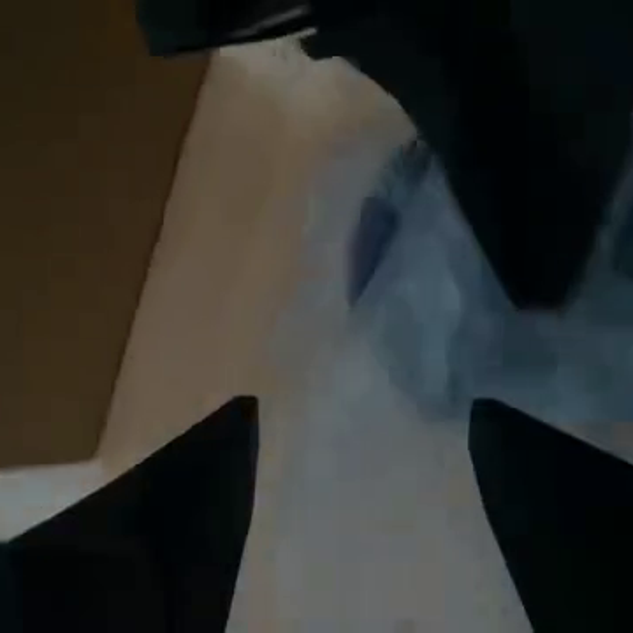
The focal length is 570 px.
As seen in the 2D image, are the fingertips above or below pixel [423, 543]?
Above
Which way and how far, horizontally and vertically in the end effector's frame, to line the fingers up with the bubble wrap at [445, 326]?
Right 49 mm and down 31 mm
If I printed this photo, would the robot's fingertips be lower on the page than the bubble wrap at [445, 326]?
Yes
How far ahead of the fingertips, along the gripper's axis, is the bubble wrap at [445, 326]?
137 mm
